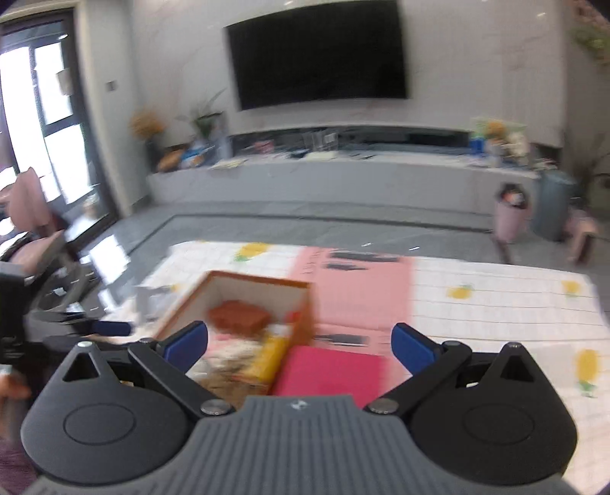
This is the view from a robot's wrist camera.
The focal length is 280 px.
<question>Which is more close to camera, pixel x=341, y=131 or pixel x=337, y=363?</question>
<answer>Pixel x=337, y=363.</answer>
<question>Which is more close to camera, pixel x=156, y=285 or pixel x=382, y=340?</question>
<answer>Pixel x=382, y=340.</answer>
<question>Which is more close to camera, pixel x=351, y=260 or pixel x=371, y=85?</question>
<answer>Pixel x=351, y=260.</answer>
